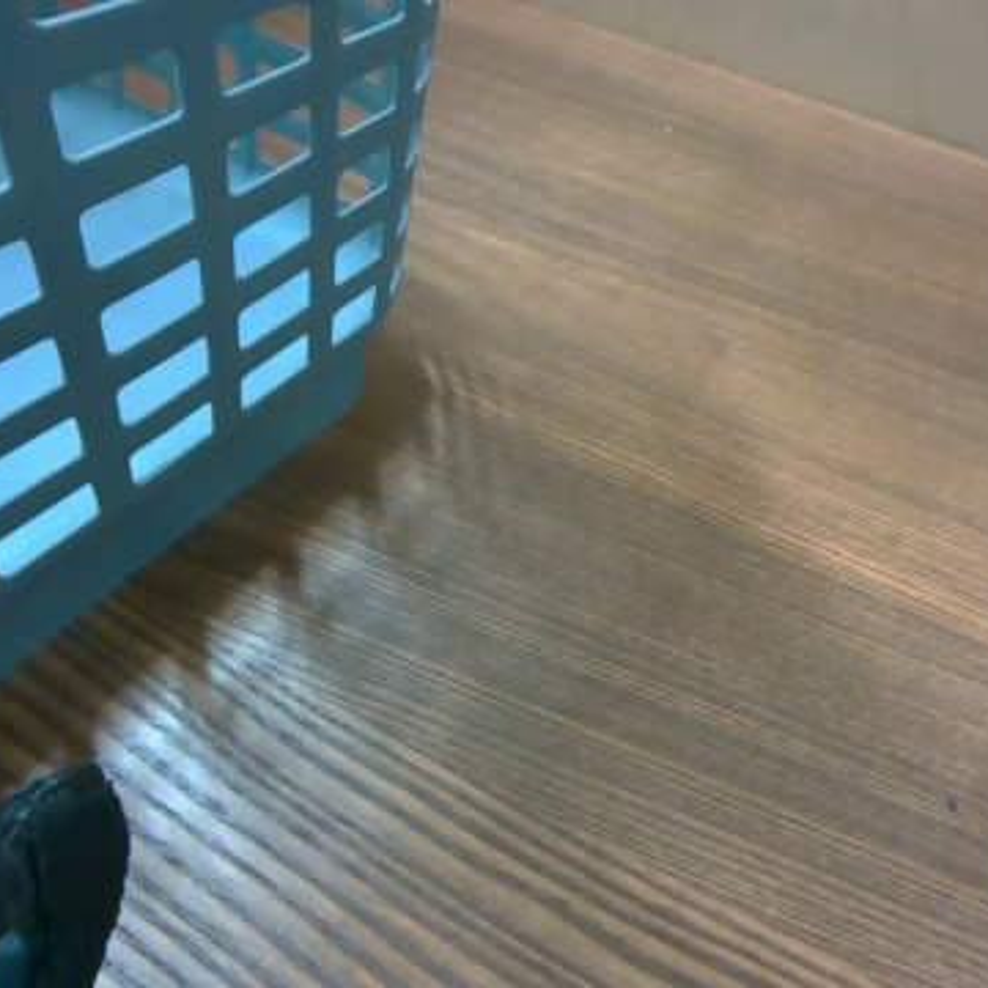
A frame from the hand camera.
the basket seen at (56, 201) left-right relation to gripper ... left
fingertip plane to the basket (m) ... 0.088
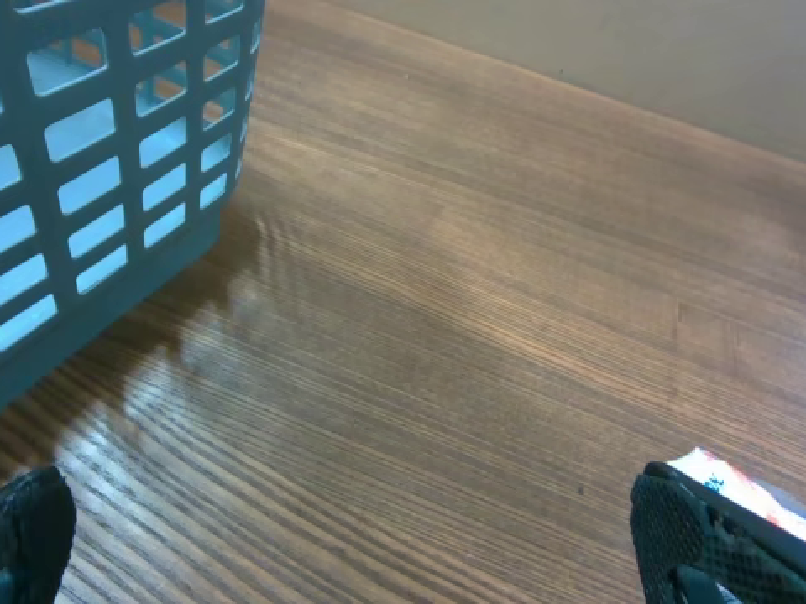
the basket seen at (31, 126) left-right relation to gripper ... left
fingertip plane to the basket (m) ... 0.089
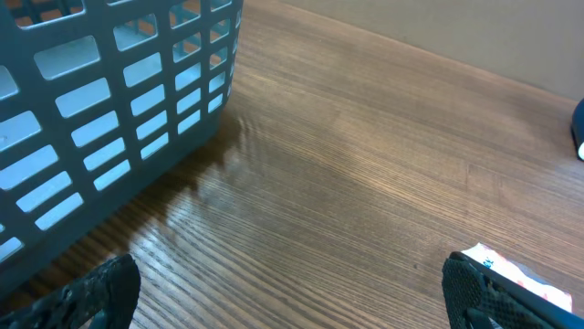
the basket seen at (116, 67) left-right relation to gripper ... left
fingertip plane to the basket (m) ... 0.088
